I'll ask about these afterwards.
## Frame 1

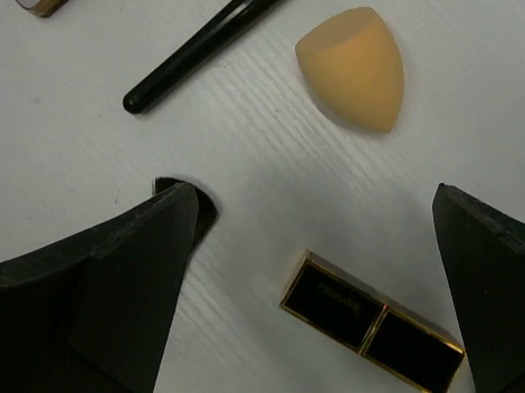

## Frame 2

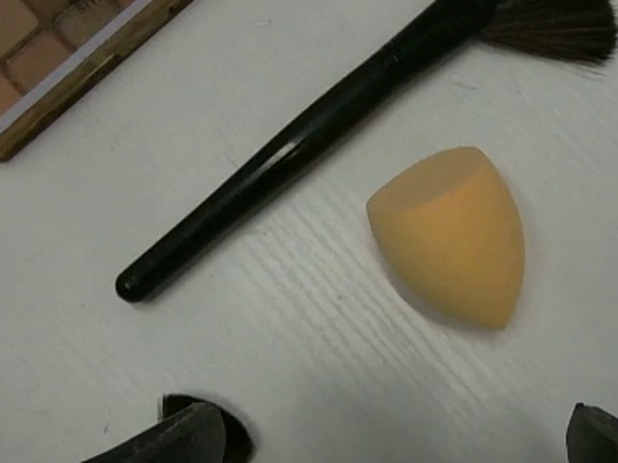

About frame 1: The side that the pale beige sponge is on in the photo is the right.
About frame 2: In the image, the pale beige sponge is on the right.
